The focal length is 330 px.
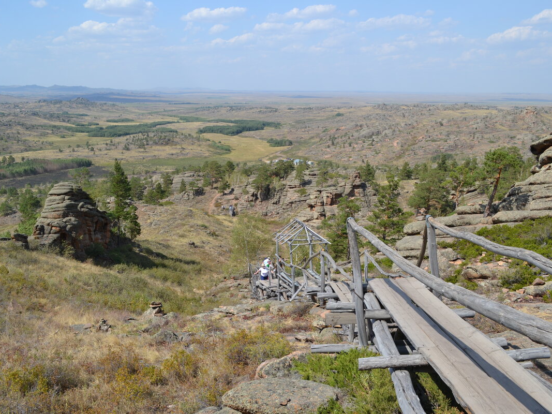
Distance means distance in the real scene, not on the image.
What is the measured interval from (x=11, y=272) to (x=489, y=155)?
33.0 meters

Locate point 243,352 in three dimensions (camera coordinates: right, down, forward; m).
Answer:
(-0.75, 3.35, 7.64)

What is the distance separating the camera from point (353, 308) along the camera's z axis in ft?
23.1

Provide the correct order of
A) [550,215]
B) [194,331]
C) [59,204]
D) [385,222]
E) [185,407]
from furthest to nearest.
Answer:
1. [385,222]
2. [59,204]
3. [550,215]
4. [194,331]
5. [185,407]

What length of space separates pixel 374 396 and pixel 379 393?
0.28 feet

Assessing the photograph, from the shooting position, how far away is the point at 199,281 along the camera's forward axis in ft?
92.9

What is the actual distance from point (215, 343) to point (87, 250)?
20.9 metres

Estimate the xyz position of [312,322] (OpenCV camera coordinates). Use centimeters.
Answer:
(111, 351, 1014)

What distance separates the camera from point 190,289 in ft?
82.9

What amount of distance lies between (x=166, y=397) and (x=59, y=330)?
263 inches

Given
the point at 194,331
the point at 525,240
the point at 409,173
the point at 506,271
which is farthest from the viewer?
the point at 409,173

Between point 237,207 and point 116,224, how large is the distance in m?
34.2

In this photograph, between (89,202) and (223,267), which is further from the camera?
(223,267)

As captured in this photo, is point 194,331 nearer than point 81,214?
Yes

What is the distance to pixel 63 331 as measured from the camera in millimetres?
10696

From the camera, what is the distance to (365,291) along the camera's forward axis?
24.6 feet

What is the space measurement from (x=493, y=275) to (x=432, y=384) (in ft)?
36.8

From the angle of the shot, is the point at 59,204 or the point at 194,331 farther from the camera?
the point at 59,204

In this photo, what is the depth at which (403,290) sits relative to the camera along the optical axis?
639 cm

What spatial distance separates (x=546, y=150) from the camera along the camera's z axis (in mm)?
25538

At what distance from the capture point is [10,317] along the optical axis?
1131 centimetres

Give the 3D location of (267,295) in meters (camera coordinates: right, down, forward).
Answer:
(-0.51, 5.28, 19.95)

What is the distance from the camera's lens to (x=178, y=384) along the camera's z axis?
22.0ft
